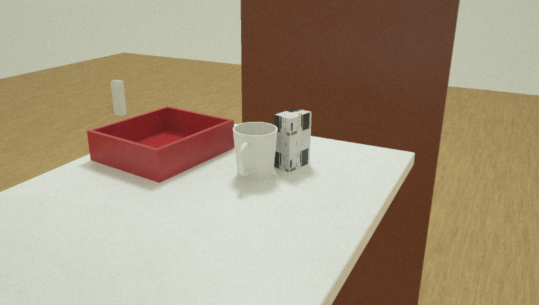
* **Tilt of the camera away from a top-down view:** 69°
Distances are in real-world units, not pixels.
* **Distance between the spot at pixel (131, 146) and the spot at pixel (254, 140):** 233 mm
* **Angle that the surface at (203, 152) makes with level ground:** 90°
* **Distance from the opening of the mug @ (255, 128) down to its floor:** 83 mm
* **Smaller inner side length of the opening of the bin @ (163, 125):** 180 mm
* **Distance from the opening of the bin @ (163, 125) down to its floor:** 55 mm
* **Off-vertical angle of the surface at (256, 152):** 5°
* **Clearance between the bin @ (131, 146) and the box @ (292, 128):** 131 mm
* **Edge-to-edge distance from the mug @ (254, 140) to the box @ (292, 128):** 6 mm
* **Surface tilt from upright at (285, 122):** 0°
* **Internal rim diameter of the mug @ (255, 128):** 78 mm
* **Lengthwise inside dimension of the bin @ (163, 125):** 209 mm
